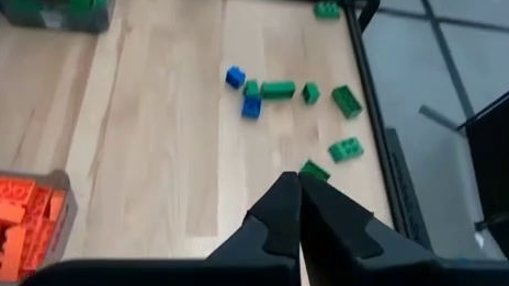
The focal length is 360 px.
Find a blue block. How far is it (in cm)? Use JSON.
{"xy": [236, 77], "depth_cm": 66.8}
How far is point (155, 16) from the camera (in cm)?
74.1
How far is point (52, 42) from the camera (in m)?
0.656
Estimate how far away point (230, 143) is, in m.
0.626
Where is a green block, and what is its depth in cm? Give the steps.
Position in the image: (343, 98)
Endpoints: (337, 88), (356, 115)
Span in the image = √((356 − 337)² + (115 − 88)²) = 33 px
Real span ≈ 6.6 cm
Depth = focal length × real span ÷ span in the image = 360 × 6.6 ÷ 33 = 72.0 cm
